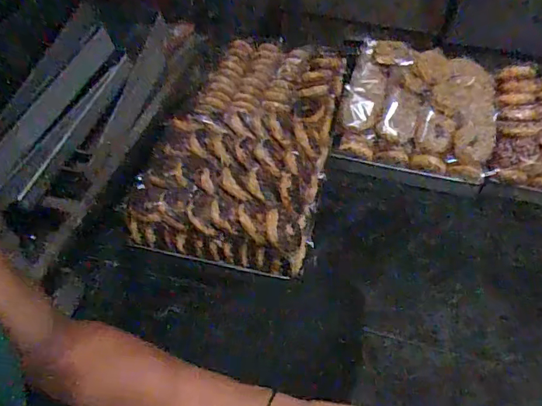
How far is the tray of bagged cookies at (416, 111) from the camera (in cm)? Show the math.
Opposite edges: (343, 92), (496, 123)
Real size ≈ 42.5 cm
Size in pixels = √((496 − 343)² + (123 − 92)²) = 156 px
Focal length ≈ 470 px
Depth = focal length × real size / size in pixels = 470 × 42.5 / 156 = 128.0 cm
